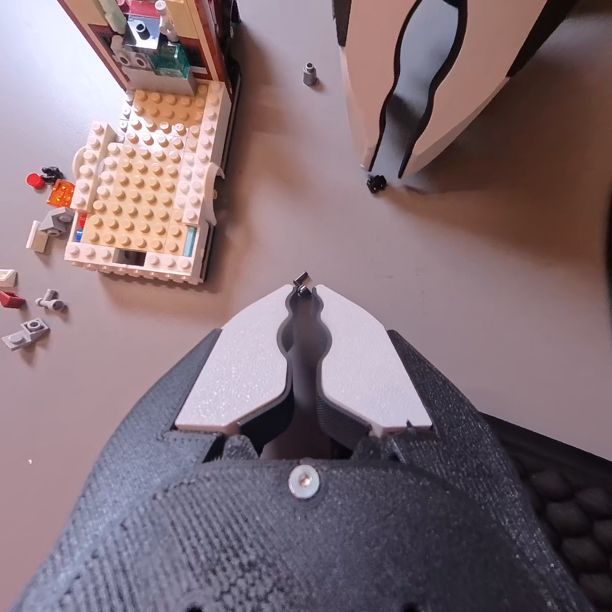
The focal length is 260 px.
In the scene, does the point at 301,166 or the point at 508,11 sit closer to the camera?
the point at 508,11

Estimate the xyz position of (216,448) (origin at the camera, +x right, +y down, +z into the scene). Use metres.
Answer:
(-0.021, 0.033, 0.060)

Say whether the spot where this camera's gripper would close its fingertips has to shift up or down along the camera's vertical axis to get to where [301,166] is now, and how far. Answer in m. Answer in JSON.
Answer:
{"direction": "up", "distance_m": 0.076}

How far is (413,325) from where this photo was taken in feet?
0.478

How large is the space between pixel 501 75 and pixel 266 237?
0.123 metres

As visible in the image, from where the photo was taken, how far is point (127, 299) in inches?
5.72

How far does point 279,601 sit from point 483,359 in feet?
0.489

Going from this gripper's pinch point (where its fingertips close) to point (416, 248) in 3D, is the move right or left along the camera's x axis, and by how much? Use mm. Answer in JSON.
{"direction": "right", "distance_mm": 65}

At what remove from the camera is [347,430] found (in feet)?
0.228

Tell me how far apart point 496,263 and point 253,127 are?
0.167 meters

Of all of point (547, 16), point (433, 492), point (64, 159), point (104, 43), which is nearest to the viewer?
point (433, 492)

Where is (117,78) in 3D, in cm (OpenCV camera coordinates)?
(-10.5, -12.7, 14.4)

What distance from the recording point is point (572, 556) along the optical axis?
114mm

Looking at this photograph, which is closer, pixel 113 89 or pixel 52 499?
pixel 52 499

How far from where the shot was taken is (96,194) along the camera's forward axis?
13.2 centimetres

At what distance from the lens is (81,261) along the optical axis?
0.128 m

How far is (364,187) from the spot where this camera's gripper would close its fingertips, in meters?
0.073

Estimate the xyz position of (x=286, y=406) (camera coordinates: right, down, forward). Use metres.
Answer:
(-0.006, 0.029, 0.073)

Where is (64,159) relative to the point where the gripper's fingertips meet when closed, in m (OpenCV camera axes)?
(-0.144, -0.079, 0.010)

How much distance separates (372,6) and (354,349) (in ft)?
0.422

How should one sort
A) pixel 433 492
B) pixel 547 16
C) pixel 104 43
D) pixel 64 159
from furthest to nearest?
pixel 64 159, pixel 104 43, pixel 547 16, pixel 433 492

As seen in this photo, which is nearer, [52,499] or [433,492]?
[433,492]

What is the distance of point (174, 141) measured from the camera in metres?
0.135

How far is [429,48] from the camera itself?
0.546 feet

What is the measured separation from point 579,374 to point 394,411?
151mm

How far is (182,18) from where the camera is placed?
0.111 m

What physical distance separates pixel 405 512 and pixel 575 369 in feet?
0.541
